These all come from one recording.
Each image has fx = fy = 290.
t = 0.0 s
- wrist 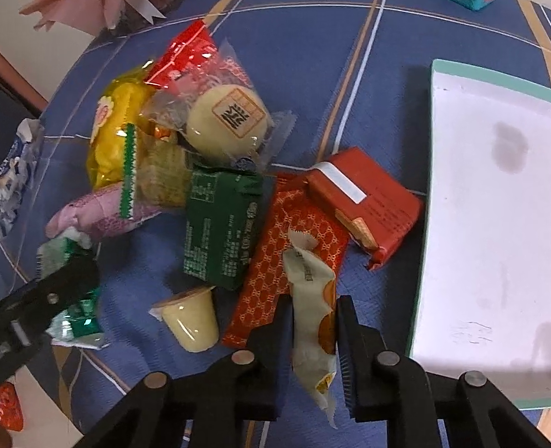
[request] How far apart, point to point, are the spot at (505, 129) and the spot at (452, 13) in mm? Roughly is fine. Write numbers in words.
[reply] one hundred seventy-five millimetres
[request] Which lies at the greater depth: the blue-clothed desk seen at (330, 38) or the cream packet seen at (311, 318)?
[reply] the blue-clothed desk
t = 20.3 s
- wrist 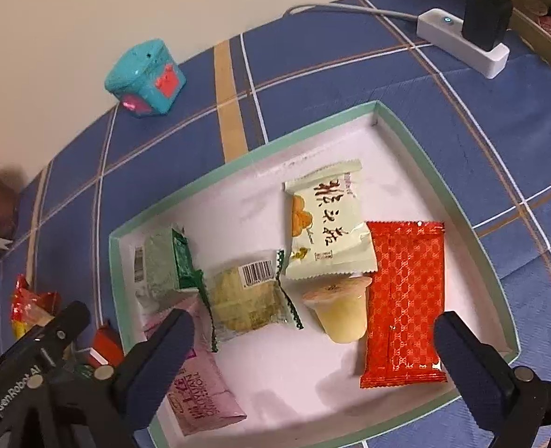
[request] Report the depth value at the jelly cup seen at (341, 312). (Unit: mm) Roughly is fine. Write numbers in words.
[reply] one hundred sixty-seven millimetres
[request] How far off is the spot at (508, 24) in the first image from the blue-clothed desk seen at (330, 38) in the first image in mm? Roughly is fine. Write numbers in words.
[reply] two hundred twenty-six millimetres
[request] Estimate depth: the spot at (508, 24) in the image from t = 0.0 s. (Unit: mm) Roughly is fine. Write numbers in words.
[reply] one hundred eighty-nine millimetres
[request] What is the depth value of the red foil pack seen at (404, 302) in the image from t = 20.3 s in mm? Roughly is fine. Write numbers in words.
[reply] one hundred seventy-six millimetres
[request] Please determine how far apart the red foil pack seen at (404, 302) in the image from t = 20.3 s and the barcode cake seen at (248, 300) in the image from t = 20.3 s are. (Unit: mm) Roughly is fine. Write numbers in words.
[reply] one hundred nine millimetres
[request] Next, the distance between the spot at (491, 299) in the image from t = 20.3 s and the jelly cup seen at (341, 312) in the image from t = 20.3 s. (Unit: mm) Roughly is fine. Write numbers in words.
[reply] one hundred nine millimetres
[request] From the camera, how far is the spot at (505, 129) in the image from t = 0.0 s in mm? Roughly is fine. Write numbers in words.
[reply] one hundred sixty-one millimetres
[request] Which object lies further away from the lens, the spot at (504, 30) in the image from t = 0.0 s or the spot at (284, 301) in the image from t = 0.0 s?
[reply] the spot at (504, 30) in the image from t = 0.0 s
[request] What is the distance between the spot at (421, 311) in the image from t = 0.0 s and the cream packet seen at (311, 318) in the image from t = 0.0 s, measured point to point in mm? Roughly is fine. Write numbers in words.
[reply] eighty-six millimetres
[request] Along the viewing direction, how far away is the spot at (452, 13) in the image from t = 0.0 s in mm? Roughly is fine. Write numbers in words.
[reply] two hundred thirteen millimetres
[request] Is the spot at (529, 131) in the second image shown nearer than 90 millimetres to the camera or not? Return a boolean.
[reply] false
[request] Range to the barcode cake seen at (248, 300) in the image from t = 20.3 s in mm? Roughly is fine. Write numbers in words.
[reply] two hundred millimetres
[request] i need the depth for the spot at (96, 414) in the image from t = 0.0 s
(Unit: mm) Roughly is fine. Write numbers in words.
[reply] one hundred eighty-nine millimetres
